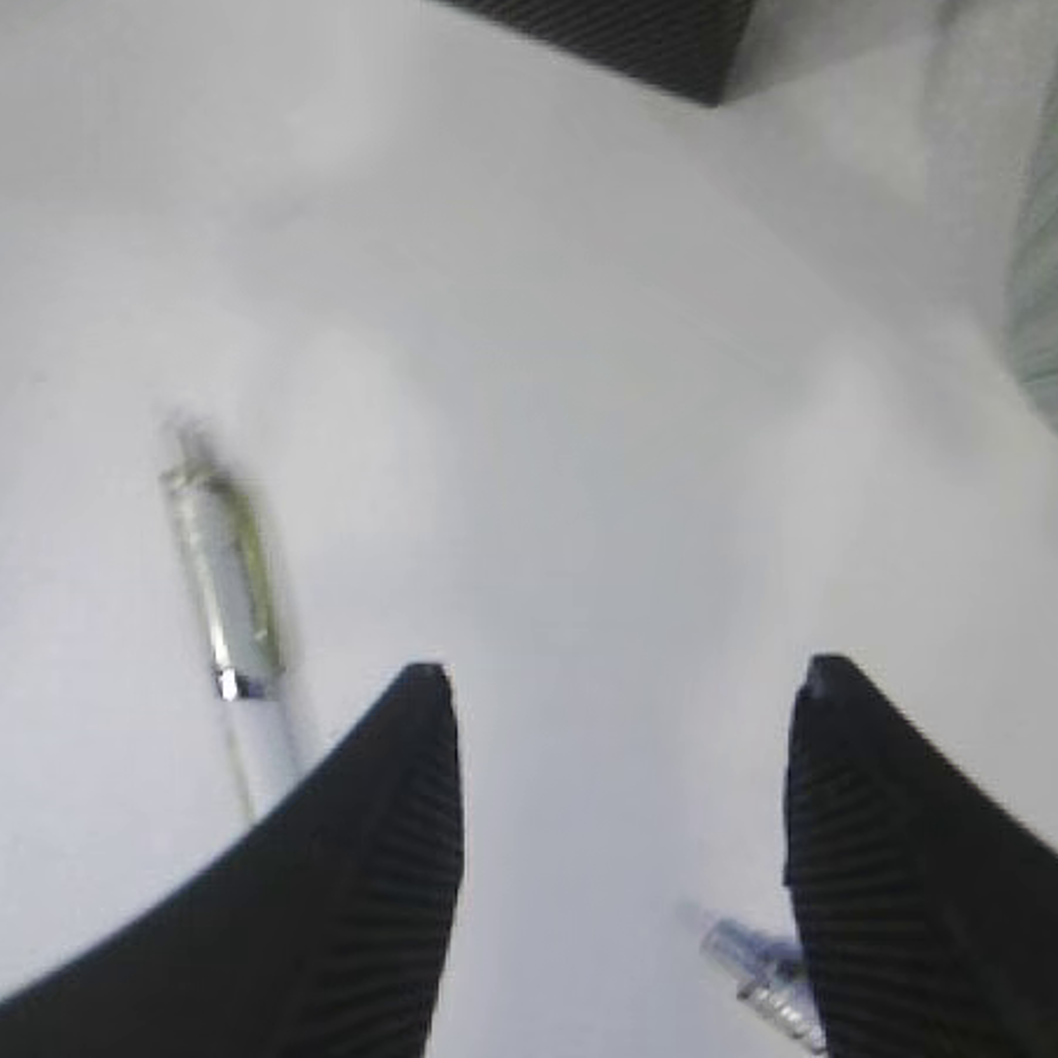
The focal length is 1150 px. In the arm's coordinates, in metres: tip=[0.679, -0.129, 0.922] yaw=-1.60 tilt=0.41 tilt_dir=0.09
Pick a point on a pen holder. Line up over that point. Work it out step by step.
Pen holder: pixel (648, 3)
Spot straight below the gripper: (638, 557)
Gap right in the image ≈ 0.003 m
Gap up in the image ≈ 0.106 m
Image right, in the arm's axes = (cos(yaw), sin(yaw)) = (cos(-1.60), sin(-1.60)) = (-0.029, -1.000)
Image up, in the arm's axes = (-sin(yaw), cos(yaw)) = (1.000, -0.029)
Move = gap right × image right + gap up × image up = 0.003 × (-0.029, -1.000) + 0.106 × (1.000, -0.029) = (0.106, -0.006) m
New position = tip + move = (0.679, -0.129) + (0.106, -0.006) = (0.785, -0.135) m
Length of the move = √(0.106² + (-0.006)²) = 0.106 m
Lined up to begin with (within 0.02 m)? 0.106 ≥ 0.02, so no
